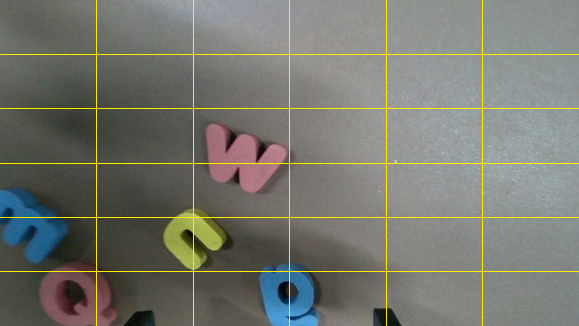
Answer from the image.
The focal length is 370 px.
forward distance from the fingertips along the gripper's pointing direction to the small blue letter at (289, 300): 1.1 cm
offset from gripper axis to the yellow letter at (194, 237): left by 3.5 cm and up by 3.0 cm
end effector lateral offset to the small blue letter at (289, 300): right by 1.1 cm
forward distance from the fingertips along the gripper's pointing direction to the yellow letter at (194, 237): 1.8 cm
